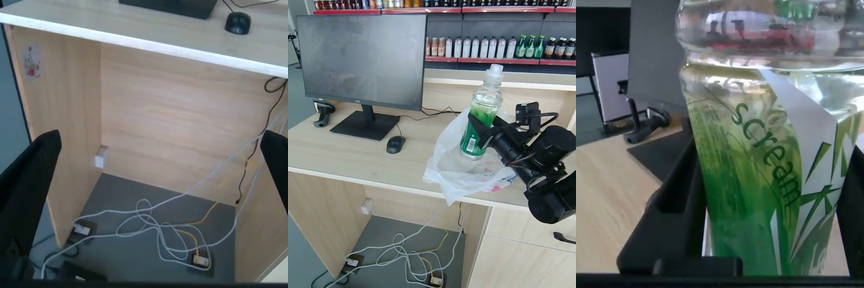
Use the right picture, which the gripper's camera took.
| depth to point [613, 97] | 108.6 cm |
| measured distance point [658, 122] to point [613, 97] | 43.9 cm |
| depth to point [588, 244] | 34.6 cm |
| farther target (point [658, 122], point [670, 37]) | point [658, 122] |
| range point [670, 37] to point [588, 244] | 39.6 cm |
